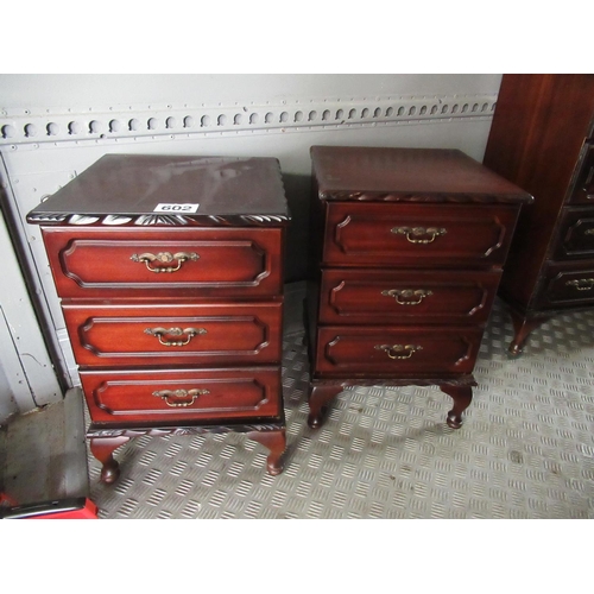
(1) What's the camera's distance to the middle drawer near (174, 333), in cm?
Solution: Roughly 116.3 cm.
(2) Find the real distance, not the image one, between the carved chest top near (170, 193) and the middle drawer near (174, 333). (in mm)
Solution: 258 mm or so.
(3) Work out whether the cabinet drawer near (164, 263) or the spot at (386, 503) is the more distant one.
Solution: The spot at (386, 503), by depth.
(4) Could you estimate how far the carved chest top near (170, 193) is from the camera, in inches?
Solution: 44.8 in from the camera.
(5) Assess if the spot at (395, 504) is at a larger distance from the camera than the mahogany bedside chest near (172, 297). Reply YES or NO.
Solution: YES
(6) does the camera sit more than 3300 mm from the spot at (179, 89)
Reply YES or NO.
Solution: NO
